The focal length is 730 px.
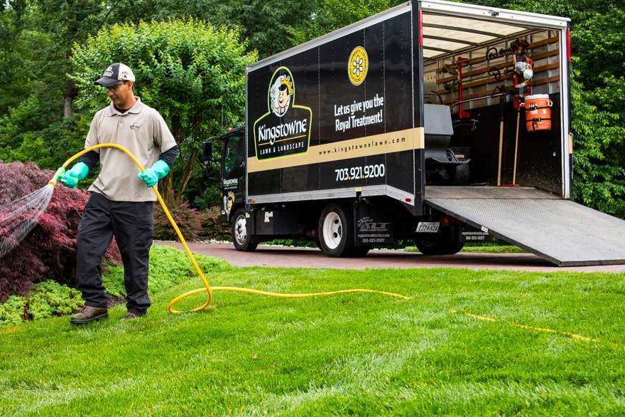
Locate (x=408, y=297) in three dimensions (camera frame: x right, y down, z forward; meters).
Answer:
(0.77, 0.71, 5.89)

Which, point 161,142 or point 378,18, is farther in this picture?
point 378,18

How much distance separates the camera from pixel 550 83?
11.0 m

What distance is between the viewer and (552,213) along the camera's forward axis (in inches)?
391

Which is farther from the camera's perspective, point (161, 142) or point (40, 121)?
point (40, 121)

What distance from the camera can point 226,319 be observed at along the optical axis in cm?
533

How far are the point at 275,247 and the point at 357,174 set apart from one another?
235 inches

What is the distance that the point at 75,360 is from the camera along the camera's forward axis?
14.3 ft

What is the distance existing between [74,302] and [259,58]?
21.3 meters

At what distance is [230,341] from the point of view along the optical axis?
458 cm

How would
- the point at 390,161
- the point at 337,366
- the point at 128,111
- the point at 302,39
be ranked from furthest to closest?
the point at 302,39 > the point at 390,161 > the point at 128,111 > the point at 337,366

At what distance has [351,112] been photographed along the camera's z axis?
10810 millimetres

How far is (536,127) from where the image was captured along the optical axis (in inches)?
428

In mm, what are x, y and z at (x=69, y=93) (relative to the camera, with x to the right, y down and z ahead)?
(-10393, -4914, 30816)

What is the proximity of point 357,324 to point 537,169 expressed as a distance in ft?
24.2

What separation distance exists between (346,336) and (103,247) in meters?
2.24

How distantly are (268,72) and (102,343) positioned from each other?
8.74 meters

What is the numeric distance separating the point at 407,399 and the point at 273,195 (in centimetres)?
991

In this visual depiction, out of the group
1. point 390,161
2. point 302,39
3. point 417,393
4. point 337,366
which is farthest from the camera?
point 302,39

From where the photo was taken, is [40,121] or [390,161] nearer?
[390,161]

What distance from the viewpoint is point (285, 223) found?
13057 mm

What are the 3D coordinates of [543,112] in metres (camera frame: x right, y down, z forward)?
(3.42, -1.42, 10.83)

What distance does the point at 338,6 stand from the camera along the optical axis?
79.7 feet
